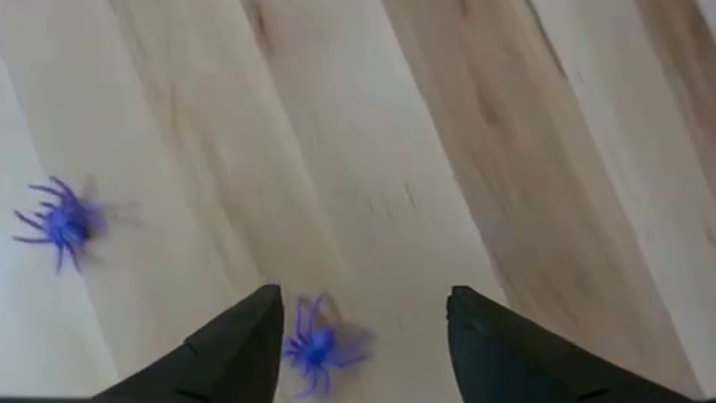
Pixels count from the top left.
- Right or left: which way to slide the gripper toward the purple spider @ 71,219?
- left
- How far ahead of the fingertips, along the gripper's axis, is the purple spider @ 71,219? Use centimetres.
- 6cm
